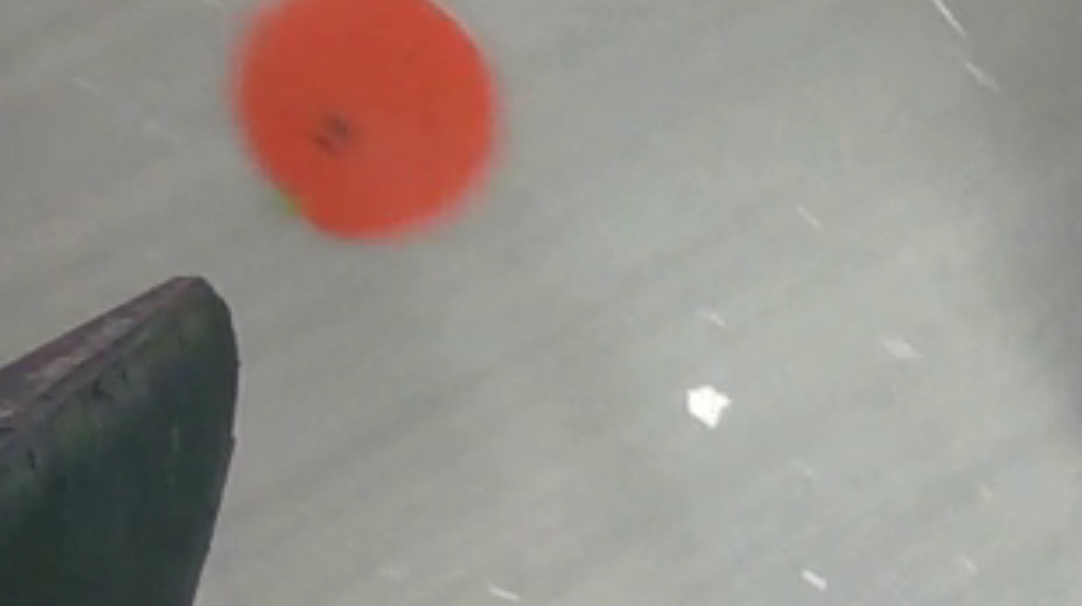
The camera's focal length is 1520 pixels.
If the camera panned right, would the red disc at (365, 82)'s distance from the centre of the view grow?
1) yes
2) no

1

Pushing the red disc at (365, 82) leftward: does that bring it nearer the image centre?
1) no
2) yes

1

